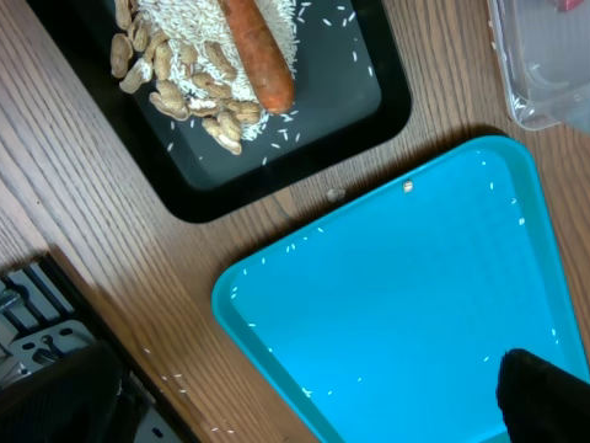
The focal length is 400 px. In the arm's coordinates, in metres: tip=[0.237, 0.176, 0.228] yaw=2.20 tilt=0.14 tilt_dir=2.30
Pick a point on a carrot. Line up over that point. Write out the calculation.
Carrot: at (268, 74)
Spot straight below the gripper: (267, 136)
Offset right in the image ≈ 0.000 m
Offset up in the image ≈ 0.047 m
Image right, in the arm's axes = (cos(yaw), sin(yaw)) = (cos(2.20), sin(2.20)) = (-0.589, 0.808)
Image up, in the arm's axes = (-sin(yaw), cos(yaw)) = (-0.808, -0.589)
Move = offset right × image right + offset up × image up = 0.000 × (-0.589, 0.808) + 0.047 × (-0.808, -0.589) = (-0.038, -0.028) m
New position = tip + move = (0.237, 0.176) + (-0.038, -0.028) = (0.199, 0.148) m
Distance to move = √((-0.038)² + (-0.028)²) = 0.047 m
Lined up already (within 0.02 m)? 0.047 ≥ 0.02, so no
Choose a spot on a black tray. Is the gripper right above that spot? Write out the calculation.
Black tray: at (353, 103)
Spot straight below the gripper: (267, 136)
Offset right in the image ≈ 0.064 m
Offset up in the image ≈ 0.024 m
Image right, in the arm's axes = (cos(yaw), sin(yaw)) = (cos(2.20), sin(2.20)) = (-0.589, 0.808)
Image up, in the arm's axes = (-sin(yaw), cos(yaw)) = (-0.808, -0.589)
Move = offset right × image right + offset up × image up = 0.064 × (-0.589, 0.808) + 0.024 × (-0.808, -0.589) = (-0.057, 0.038) m
New position = tip + move = (0.237, 0.176) + (-0.057, 0.038) = (0.180, 0.214) m
Distance to move = √((-0.057)² + 0.038²) = 0.069 m
Lined up (within 0.02 m)? 0.069 ≥ 0.02, so no
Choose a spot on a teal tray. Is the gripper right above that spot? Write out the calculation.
Teal tray: at (375, 311)
Spot straight below the gripper: (267, 136)
Offset right in the image ≈ 0.098 m
Offset up in the image ≈ -0.174 m
Image right, in the arm's axes = (cos(yaw), sin(yaw)) = (cos(2.20), sin(2.20)) = (-0.589, 0.808)
Image up, in the arm's axes = (-sin(yaw), cos(yaw)) = (-0.808, -0.589)
Move = offset right × image right + offset up × image up = 0.098 × (-0.589, 0.808) + (-0.174) × (-0.808, -0.589) = (0.083, 0.182) m
New position = tip + move = (0.237, 0.176) + (0.083, 0.182) = (0.320, 0.358) m
Distance to move = √(0.083² + 0.182²) = 0.200 m
Lined up (within 0.02 m)? 0.200 ≥ 0.02, so no
